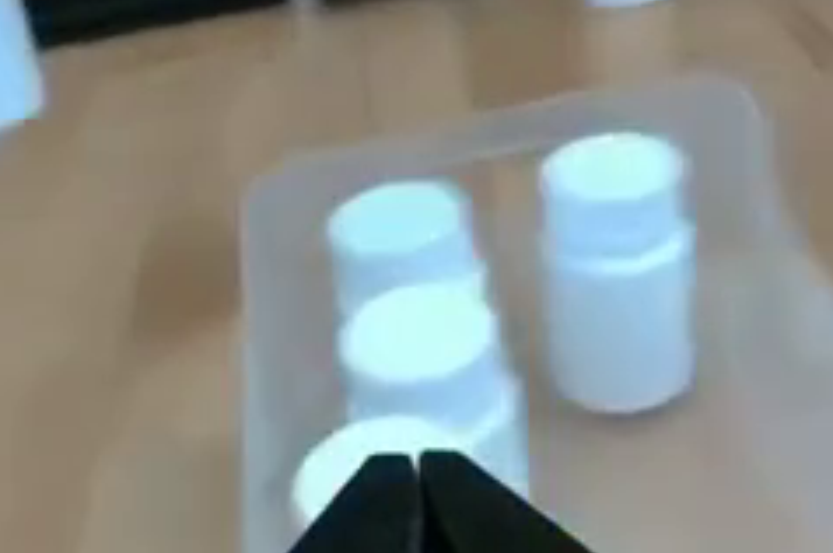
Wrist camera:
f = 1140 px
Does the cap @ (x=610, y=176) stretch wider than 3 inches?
No.
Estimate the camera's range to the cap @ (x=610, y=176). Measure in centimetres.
~29.9 centimetres.
